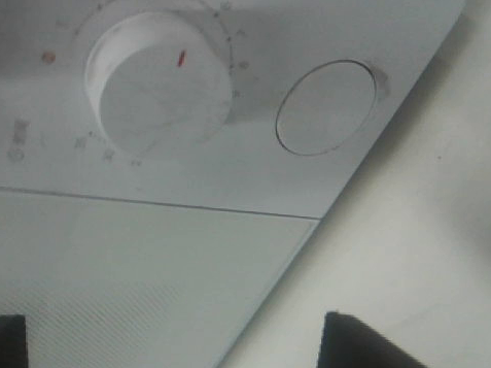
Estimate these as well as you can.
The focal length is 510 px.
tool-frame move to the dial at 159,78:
Left by 0 centimetres, up by 6 centimetres, forward by 3 centimetres.
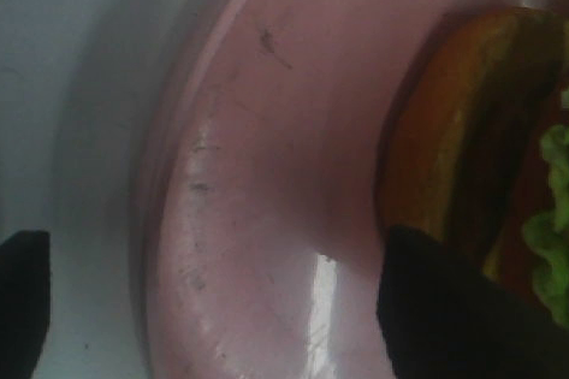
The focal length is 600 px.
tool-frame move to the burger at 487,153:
Right by 7 centimetres, up by 0 centimetres, forward by 5 centimetres.
